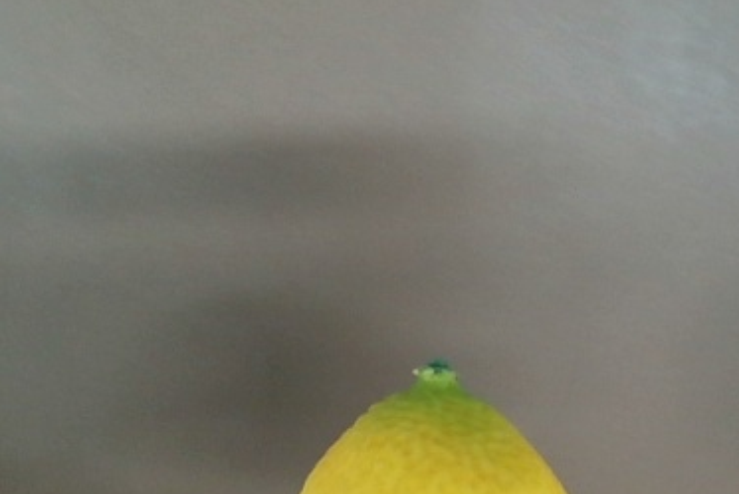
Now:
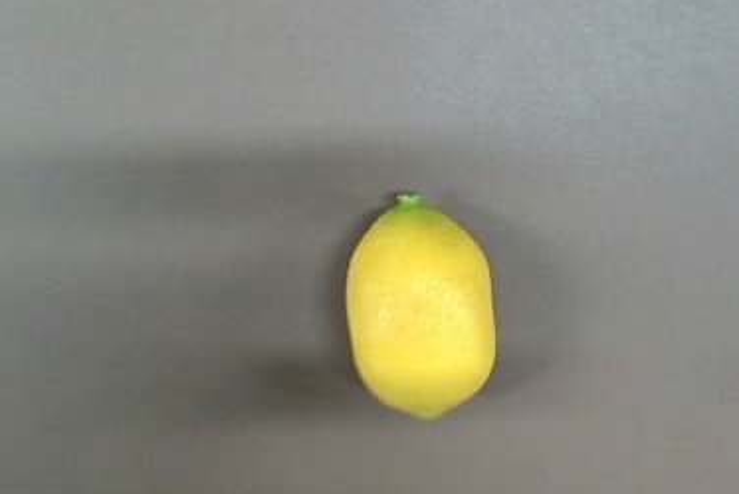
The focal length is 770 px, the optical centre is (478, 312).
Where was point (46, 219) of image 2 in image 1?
[378, 371]
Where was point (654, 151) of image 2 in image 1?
out of view
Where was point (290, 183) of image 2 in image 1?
[622, 338]
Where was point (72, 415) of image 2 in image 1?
out of view
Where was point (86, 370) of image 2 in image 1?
out of view
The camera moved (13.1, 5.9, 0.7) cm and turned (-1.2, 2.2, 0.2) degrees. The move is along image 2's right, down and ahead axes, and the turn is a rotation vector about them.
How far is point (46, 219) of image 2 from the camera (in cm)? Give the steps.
Same point in image 1: (378, 371)
Lens distortion: small
Corrected for the turn = (378, 371) rotated by (1.2, -2.2, -0.2) degrees = (348, 355)
Parallax in x = 348 - 46 = 302 px
Pixels from centre = 348 - 478 = -130 px
Depth = (focal length × move right - pixels from centre × move ahead) / parallax = (770 × 13.1 - (-130) × 0.7) / 302 = (10087 - (-91)) / 302 = 10178 / 302 = 33.7 cm
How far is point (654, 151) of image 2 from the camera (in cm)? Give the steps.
Same point in image 1: out of view, so can't triangulate
Depth by eye ≈ 32.8 cm
